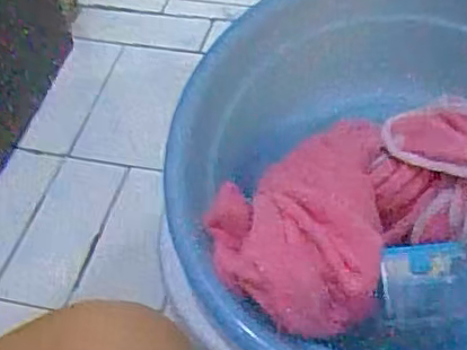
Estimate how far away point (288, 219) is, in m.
0.53
